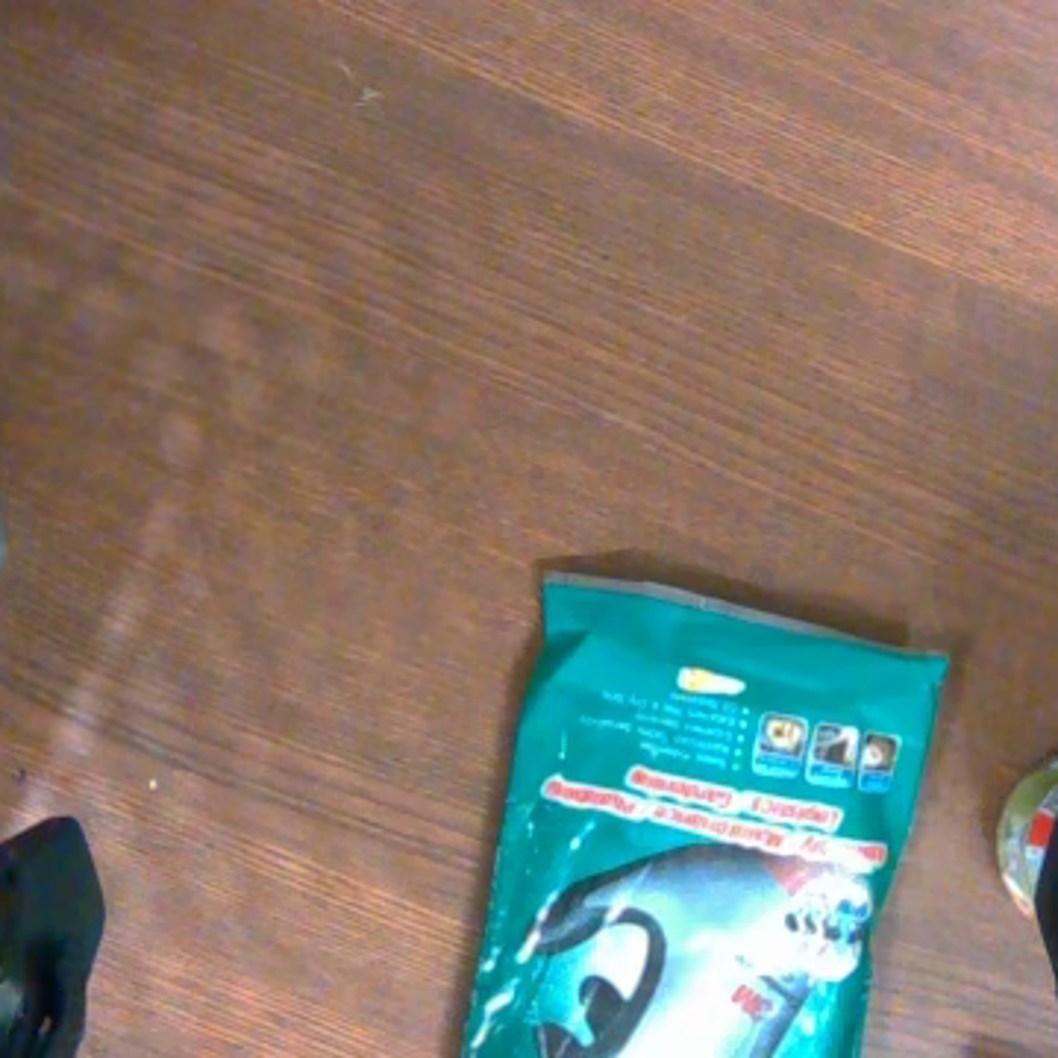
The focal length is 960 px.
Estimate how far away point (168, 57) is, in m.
0.348
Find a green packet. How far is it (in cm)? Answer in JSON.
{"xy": [727, 724], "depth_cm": 31.2}
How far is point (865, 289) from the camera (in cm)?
35.3
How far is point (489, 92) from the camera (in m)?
0.353
